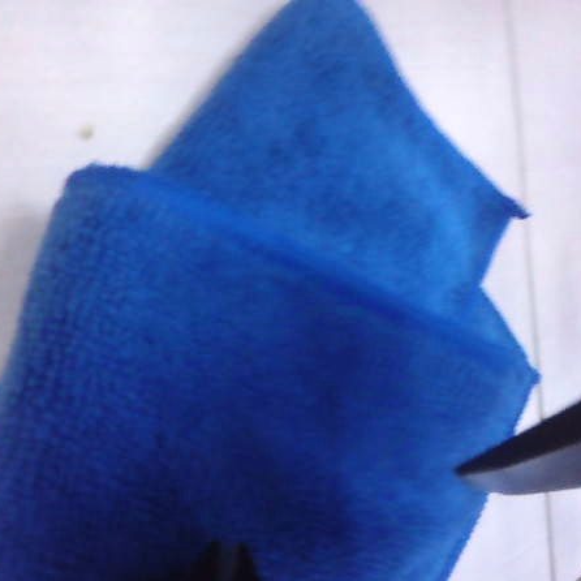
To line the gripper up with the blue rag, it should move four millimetres to the right and one millimetre up.
The blue rag lies ahead of the gripper tips, along the gripper axis, by fifty-six millimetres.
